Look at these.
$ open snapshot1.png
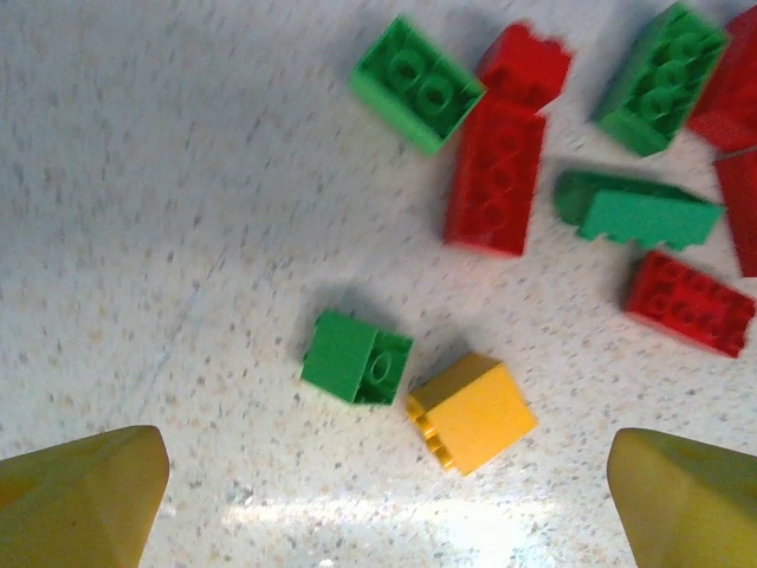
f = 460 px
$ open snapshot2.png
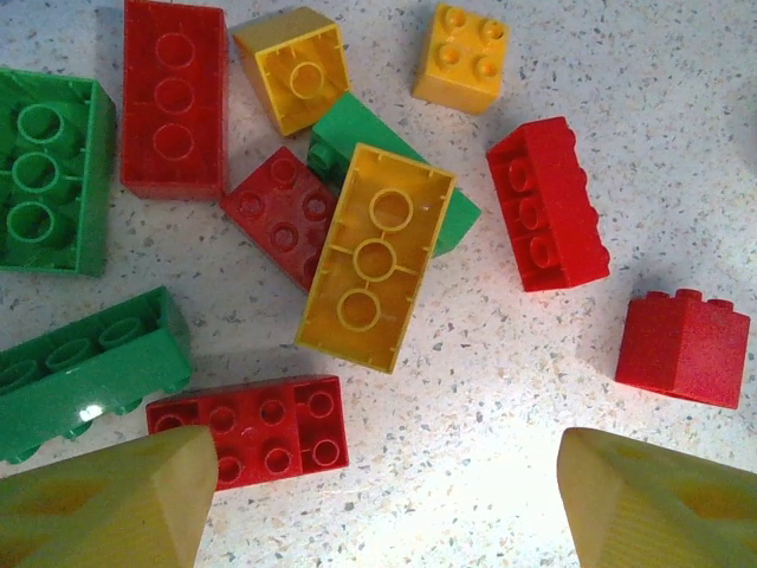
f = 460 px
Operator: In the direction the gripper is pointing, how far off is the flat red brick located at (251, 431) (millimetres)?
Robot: 46
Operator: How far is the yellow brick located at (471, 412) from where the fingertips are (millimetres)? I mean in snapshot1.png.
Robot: 101
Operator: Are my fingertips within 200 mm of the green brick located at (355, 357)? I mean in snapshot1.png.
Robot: yes
